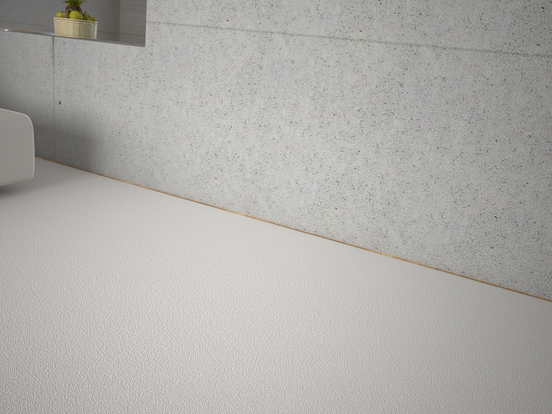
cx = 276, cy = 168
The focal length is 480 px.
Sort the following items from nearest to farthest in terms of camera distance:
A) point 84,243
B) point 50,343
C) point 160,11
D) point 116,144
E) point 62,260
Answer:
point 50,343 < point 62,260 < point 84,243 < point 160,11 < point 116,144

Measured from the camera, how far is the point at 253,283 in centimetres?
227

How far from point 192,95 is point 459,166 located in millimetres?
1753

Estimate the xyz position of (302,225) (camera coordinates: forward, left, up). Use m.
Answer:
(3.00, -0.17, -0.35)

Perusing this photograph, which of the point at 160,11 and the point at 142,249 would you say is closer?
the point at 142,249

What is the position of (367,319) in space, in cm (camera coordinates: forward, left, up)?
(206, -40, -65)

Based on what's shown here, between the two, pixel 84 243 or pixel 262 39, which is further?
pixel 262 39

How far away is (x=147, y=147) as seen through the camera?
3487 millimetres

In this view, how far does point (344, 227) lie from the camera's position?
287 cm

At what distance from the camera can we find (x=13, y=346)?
1654mm

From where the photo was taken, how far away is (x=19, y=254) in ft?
7.61

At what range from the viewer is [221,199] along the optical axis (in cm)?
326

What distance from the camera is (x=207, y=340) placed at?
70.7 inches

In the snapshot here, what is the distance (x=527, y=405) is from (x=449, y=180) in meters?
1.18

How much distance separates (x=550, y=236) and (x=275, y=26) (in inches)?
73.9

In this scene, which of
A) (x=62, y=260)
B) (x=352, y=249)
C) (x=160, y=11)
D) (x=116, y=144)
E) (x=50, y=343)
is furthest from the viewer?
(x=116, y=144)

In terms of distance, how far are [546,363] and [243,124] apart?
2.04m

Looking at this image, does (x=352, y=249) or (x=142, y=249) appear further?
(x=352, y=249)

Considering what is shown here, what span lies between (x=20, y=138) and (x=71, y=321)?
1637 millimetres

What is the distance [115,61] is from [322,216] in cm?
191

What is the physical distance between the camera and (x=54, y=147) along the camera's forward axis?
3.95 meters

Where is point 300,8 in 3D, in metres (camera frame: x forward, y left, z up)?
(2.77, -0.14, 0.93)

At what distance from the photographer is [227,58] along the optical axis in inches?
120
